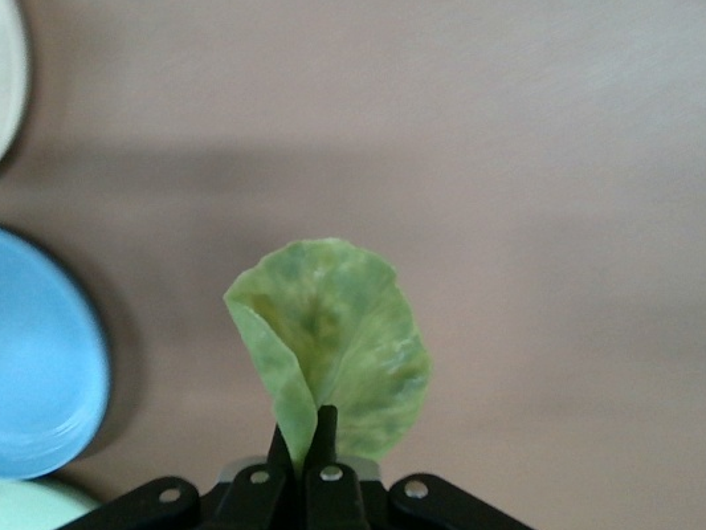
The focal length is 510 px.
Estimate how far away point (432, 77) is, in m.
0.291
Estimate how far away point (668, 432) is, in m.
0.326
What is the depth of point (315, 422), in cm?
14.1
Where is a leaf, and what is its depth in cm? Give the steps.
Pixel: (337, 333)
Edge pixels: (291, 243), (382, 458)
Apparent span = √((382 − 291)² + (458 − 243)²) = 233 px
Actual span ≈ 7.2 cm
Distance = focal length × actual span / apparent span = 510 × 7.2 / 233 = 15.8 cm
